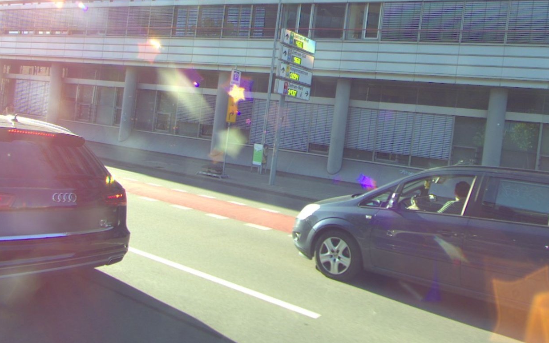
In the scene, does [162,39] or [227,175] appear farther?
[162,39]

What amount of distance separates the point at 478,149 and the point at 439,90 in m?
2.71

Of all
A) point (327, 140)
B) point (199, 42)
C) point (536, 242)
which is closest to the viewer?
point (536, 242)

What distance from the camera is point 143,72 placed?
78.7 ft

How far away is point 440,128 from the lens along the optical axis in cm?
1731

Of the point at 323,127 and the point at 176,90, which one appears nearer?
the point at 323,127

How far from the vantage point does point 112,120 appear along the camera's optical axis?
24963 millimetres

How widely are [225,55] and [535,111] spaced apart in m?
13.0

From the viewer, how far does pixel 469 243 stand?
4.66 metres

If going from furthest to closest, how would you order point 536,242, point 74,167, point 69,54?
point 69,54 → point 536,242 → point 74,167

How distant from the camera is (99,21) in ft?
78.1

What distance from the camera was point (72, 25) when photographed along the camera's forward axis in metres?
24.7

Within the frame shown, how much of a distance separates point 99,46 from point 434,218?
23018 millimetres

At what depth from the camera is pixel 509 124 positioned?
54.2 feet

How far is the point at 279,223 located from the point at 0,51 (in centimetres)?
2677

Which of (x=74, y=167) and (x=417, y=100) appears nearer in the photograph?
(x=74, y=167)

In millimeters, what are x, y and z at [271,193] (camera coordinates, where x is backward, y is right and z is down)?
(-14406, -105, 682)

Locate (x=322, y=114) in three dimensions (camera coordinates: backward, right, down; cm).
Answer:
(-1943, 214, -244)

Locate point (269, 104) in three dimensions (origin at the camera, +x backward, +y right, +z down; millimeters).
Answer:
(-18945, -216, -2797)

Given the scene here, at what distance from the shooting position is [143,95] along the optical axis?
80.0ft

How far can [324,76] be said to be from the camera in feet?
59.9

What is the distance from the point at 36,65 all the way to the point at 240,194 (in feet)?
71.6

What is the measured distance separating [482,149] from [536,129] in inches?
78.3
